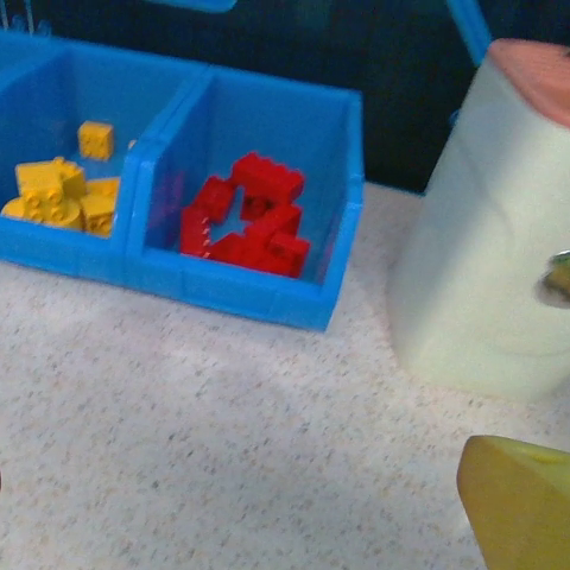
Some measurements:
Prompt: The gripper needs to line up with the cream holder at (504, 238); what side-to-side move does that take?
Response: right by 0.153 m

Prompt: How much more forward travel do the fingers need to be level with the cream holder?
Response: around 0.171 m

